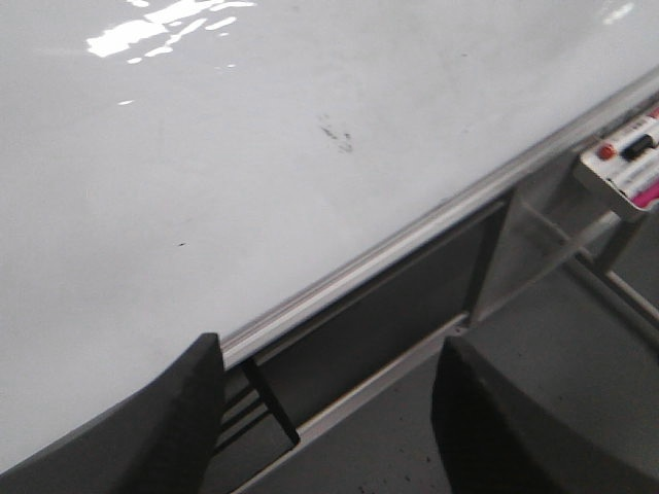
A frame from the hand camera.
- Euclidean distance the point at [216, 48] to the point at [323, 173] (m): 0.094
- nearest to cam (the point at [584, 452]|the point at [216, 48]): point at [584, 452]
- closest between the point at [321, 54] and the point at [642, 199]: point at [321, 54]
